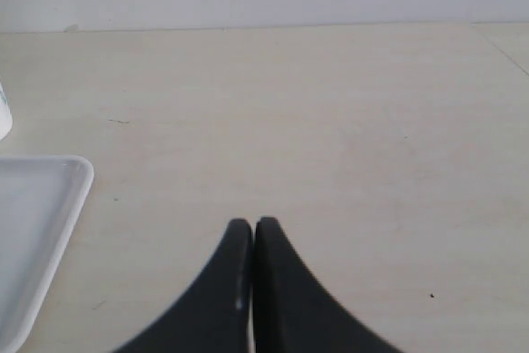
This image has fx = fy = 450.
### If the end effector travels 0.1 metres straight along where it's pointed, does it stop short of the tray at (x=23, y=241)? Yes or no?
yes

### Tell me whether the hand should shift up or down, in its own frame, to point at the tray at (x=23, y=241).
down

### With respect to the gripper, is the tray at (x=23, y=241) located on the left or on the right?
left

